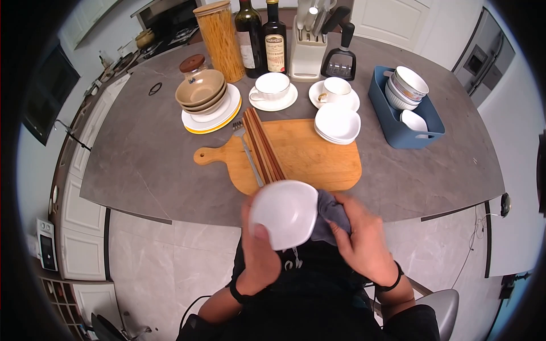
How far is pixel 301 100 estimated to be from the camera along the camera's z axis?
0.450 m

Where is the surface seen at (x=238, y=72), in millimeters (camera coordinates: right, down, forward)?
(-148, -324, 485)

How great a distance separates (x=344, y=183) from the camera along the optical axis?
0.354 m

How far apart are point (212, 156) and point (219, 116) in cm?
11.9

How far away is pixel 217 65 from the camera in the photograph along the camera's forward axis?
0.436m

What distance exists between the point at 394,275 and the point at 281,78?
50.8 centimetres

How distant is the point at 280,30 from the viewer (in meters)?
0.347

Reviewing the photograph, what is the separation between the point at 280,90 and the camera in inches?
15.84

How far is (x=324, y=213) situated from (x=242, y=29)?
492 mm

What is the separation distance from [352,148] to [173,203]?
447mm

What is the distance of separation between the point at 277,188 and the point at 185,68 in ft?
1.633

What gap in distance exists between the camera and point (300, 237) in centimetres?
24.1

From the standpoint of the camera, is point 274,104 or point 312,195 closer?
point 312,195

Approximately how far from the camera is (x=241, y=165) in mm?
373

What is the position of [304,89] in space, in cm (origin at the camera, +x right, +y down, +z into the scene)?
(5.8, -24.2, 46.4)

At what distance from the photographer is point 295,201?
22.7 centimetres

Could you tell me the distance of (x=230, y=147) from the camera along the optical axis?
39.0cm

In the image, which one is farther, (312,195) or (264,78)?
(264,78)

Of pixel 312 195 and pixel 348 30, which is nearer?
pixel 312 195

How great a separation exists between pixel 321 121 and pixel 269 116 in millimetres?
146

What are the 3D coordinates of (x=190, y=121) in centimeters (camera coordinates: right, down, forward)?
(-26.0, -14.3, 42.0)
